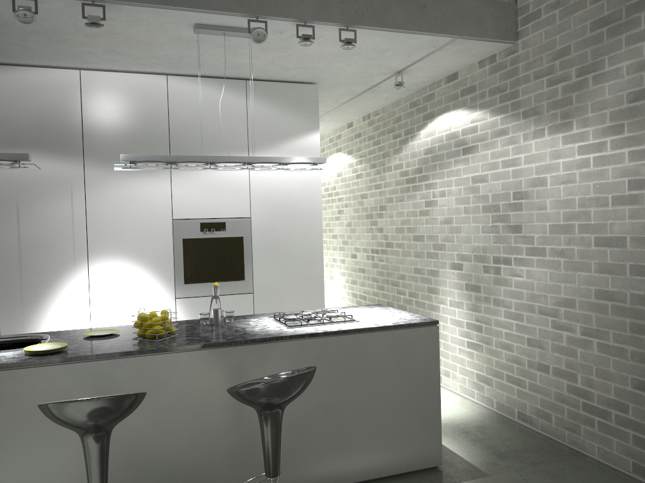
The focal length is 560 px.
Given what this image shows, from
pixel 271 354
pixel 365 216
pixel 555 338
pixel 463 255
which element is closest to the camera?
pixel 271 354

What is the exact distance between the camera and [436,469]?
366 cm

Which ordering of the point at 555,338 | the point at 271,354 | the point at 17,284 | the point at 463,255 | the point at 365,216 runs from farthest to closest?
1. the point at 365,216
2. the point at 463,255
3. the point at 17,284
4. the point at 555,338
5. the point at 271,354

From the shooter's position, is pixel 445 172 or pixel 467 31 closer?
pixel 467 31

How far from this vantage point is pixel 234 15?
3.60 metres

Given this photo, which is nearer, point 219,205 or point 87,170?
point 87,170

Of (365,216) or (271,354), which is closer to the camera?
(271,354)

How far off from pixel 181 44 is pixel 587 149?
9.73 feet

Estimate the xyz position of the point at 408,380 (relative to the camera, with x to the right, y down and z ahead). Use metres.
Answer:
(0.55, 0.90, 3.58)

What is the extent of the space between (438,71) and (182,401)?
11.9 ft

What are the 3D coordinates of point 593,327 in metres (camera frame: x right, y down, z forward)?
(1.80, 0.57, 3.73)

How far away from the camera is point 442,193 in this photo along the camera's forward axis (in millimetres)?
5392

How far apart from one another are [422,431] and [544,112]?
7.95 feet

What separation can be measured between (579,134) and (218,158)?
2.44 metres

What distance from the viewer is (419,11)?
13.2 ft

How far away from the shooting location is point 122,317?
4.78m

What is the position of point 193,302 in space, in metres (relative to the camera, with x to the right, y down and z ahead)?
(-1.15, 0.54, 4.98)

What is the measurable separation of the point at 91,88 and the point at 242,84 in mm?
1287

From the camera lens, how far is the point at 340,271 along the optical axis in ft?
26.2

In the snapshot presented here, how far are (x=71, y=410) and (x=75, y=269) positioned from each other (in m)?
2.57

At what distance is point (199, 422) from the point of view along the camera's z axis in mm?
3138

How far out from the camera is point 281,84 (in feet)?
17.2

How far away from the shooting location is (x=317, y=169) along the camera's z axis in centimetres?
408
